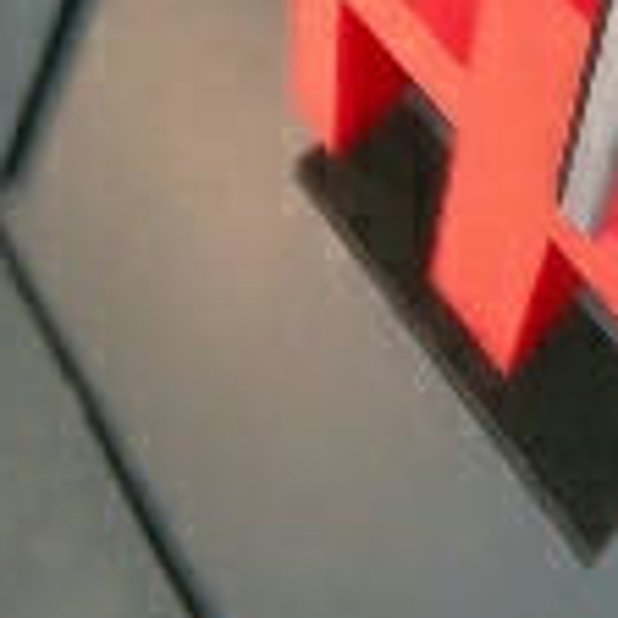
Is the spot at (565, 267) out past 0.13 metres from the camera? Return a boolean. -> True
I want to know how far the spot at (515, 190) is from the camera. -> 0.194 metres
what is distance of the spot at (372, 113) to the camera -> 0.266 metres
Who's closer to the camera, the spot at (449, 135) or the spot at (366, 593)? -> The spot at (449, 135)
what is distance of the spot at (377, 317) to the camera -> 0.295 metres
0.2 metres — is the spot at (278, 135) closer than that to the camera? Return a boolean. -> False
